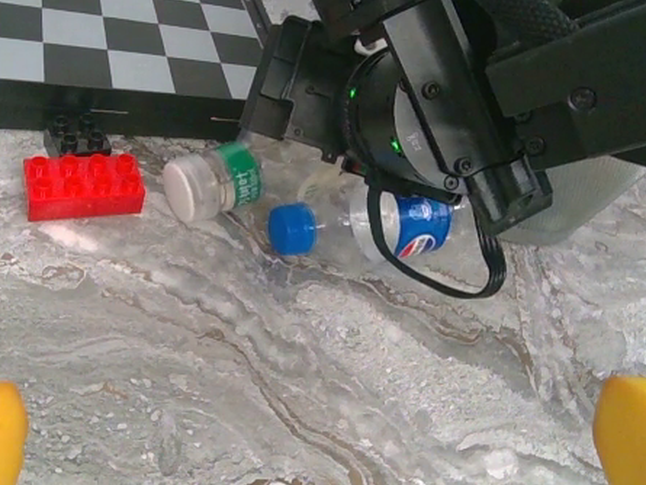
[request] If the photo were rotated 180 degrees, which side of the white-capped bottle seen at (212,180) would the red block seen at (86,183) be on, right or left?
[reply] right
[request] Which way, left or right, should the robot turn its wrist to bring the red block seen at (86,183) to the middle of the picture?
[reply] left
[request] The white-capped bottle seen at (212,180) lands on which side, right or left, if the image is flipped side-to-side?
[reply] right
